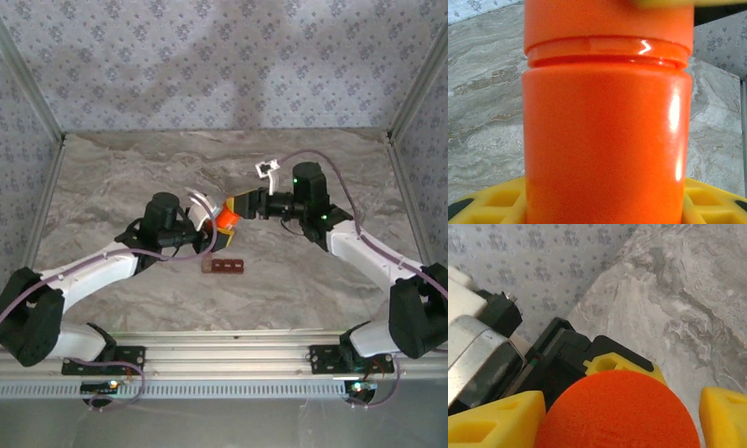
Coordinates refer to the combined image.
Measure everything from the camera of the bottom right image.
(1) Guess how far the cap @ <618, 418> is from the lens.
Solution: 8.2 cm.
